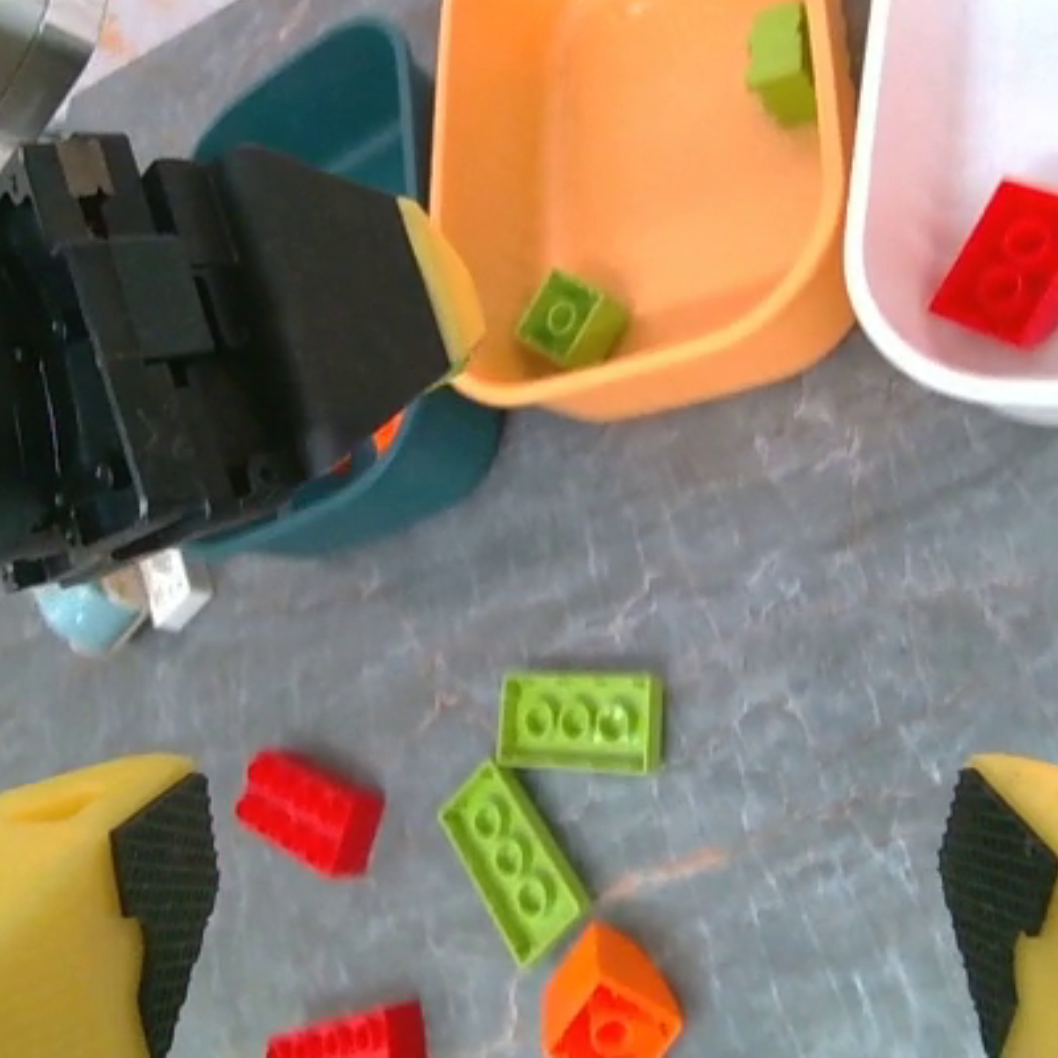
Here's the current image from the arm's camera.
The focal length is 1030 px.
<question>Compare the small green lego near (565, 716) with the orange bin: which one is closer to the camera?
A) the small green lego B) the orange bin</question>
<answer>A</answer>
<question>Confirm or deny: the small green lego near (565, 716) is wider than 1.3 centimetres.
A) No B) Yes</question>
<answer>B</answer>
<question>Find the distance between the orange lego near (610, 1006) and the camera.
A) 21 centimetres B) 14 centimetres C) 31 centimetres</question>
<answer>C</answer>
